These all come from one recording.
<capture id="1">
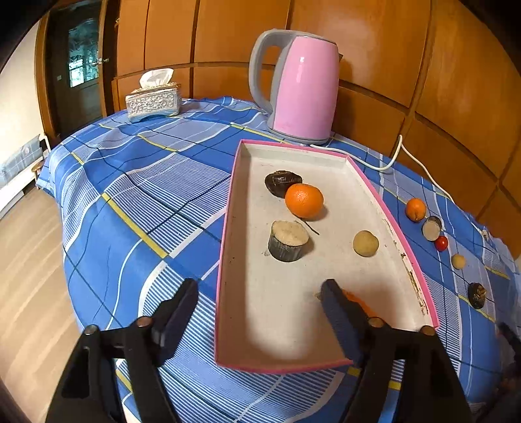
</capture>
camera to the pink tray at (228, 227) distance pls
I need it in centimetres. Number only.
16.8
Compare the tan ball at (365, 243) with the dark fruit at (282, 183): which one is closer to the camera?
tan ball
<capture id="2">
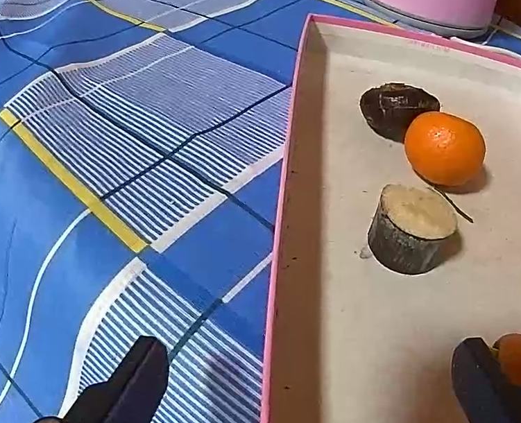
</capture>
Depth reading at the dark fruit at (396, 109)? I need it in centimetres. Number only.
21.0
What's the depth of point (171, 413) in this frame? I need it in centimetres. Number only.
13.5
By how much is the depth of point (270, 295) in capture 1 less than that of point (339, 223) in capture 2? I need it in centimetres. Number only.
3.3
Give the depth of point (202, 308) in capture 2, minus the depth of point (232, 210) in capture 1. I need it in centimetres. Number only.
-4.4
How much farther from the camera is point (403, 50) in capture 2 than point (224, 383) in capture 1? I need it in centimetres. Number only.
17.6
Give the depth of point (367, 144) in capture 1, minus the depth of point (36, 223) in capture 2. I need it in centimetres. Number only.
27.8
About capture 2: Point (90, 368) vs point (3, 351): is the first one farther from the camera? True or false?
False
